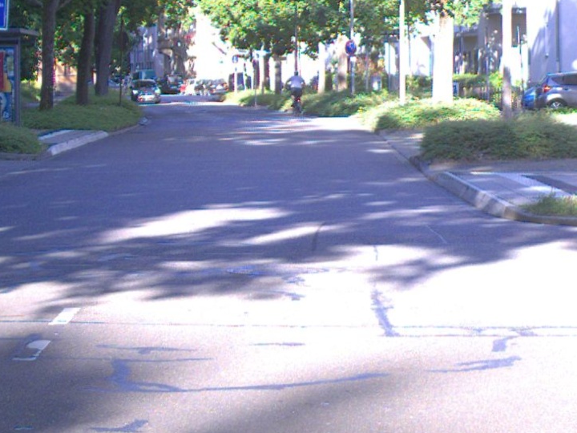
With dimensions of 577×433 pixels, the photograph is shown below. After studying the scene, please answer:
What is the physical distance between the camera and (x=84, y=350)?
15.2 meters

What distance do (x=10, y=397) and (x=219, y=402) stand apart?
39.4 inches

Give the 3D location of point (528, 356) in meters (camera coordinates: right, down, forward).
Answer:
(1.30, 0.75, 14.88)

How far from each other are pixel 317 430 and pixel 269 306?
623cm

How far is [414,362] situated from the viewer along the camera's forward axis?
48.0ft

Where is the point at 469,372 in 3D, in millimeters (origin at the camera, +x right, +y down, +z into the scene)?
(930, 794, 14131)

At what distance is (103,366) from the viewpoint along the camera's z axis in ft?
47.0

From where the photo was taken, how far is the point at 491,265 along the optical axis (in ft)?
69.6

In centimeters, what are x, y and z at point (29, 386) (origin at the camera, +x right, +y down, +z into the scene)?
(-126, 82, 1343)

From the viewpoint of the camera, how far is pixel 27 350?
15150 mm

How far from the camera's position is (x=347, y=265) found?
69.1ft

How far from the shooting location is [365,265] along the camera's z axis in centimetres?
2105

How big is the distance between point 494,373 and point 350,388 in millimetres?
932

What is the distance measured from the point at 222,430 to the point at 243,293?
717 centimetres

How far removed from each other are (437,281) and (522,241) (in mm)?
4647

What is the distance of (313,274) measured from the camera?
20227 millimetres

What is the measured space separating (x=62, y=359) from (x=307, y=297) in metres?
4.17

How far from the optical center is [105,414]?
40.5 feet
